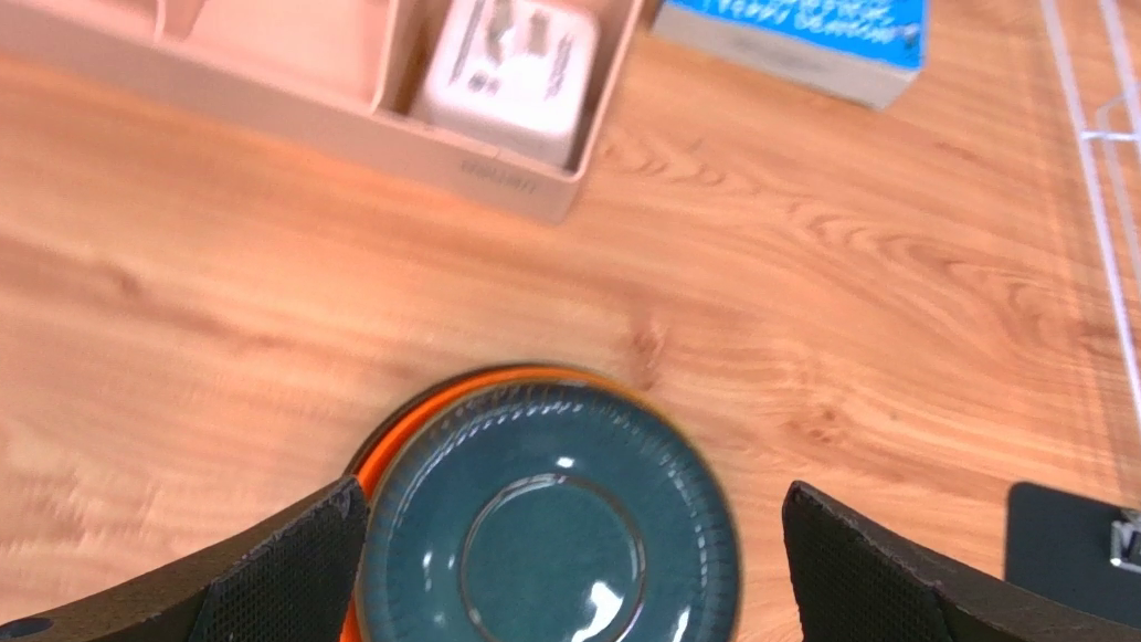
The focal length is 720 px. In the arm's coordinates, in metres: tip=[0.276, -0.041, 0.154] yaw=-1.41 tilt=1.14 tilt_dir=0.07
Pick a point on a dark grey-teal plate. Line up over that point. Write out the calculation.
Dark grey-teal plate: pixel (549, 587)
Where the gripper would land: (507, 535)
Gap right in the image ≈ 0.016 m
Gap up in the image ≈ -0.018 m
Image right, in the arm's axes = (cos(yaw), sin(yaw)) = (cos(-1.41), sin(-1.41)) = (0.160, -0.987)
Image up, in the arm's axes = (-sin(yaw), cos(yaw)) = (0.987, 0.160)
Move = gap right × image right + gap up × image up = 0.016 × (0.160, -0.987) + (-0.018) × (0.987, 0.160) = (-0.015, -0.019) m
Goal = tip + move = (0.276, -0.041) + (-0.015, -0.019) = (0.261, -0.060) m
Length of the move = √((-0.015)² + (-0.019)²) = 0.024 m
Already lined up (within 0.02 m)? 0.024 ≥ 0.02, so no
